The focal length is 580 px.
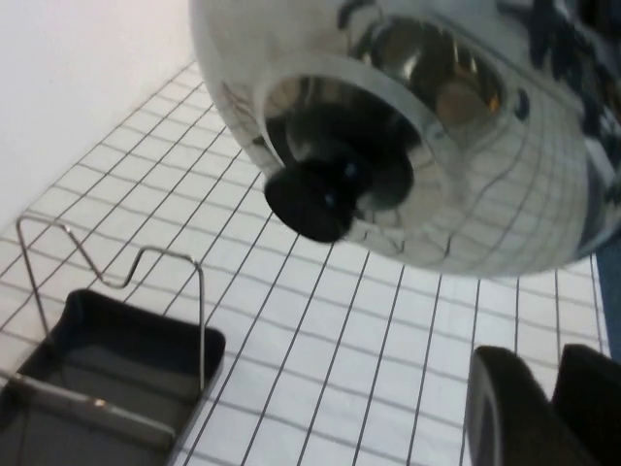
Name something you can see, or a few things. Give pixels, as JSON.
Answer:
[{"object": "shiny domed pot lid", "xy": [484, 184]}]

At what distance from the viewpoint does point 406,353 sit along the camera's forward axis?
564mm

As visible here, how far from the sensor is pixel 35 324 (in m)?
0.55

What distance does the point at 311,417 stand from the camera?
1.640ft

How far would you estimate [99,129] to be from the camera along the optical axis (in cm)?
71.7

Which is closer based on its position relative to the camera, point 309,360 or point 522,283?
point 309,360

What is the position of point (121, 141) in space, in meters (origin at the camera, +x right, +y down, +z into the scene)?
(-0.248, -0.134, 0.788)

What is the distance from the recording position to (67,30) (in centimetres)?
60.4

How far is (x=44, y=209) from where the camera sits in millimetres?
662

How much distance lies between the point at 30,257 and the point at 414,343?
0.40 metres

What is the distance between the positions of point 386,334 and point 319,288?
8.6 cm

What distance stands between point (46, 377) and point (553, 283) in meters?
0.53

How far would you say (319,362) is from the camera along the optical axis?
54.4 cm

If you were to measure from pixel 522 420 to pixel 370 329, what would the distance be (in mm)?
503

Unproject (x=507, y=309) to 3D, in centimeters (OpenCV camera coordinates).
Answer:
(21.3, 7.2, 62.4)

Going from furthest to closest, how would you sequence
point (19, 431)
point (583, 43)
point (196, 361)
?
point (196, 361) > point (19, 431) > point (583, 43)

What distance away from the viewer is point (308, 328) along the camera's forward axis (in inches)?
22.59

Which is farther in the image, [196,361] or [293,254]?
[293,254]
